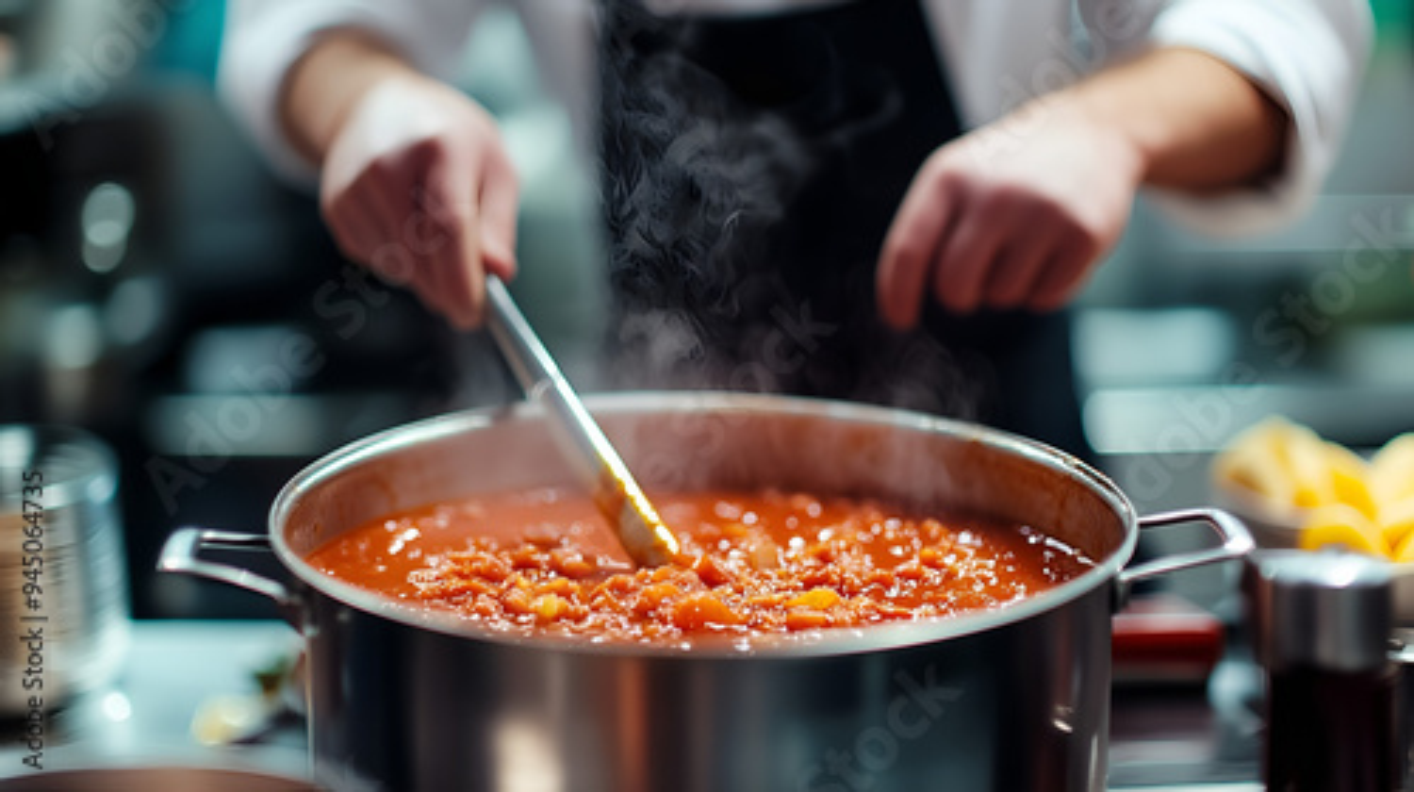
What's the camera depth reading for the spoon in pot seen at (578,434)? Use millimeters. Answer in a sentence.
The spoon in pot seen at (578,434) sits about 863 mm away.
